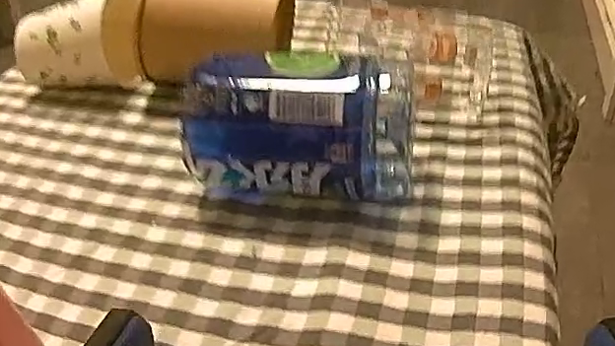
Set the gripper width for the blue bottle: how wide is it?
2.7 inches
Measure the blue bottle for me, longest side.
4.3 inches
